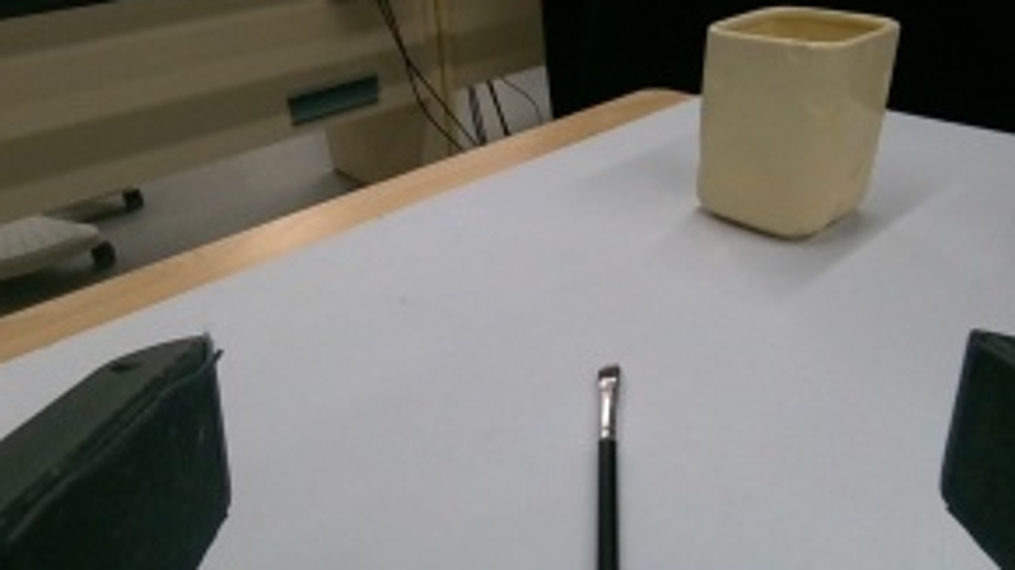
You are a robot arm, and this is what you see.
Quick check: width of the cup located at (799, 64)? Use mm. approx. 96 millimetres
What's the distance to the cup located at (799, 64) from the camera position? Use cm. approx. 37.6 centimetres
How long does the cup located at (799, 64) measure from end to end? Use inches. approx. 5.4 inches
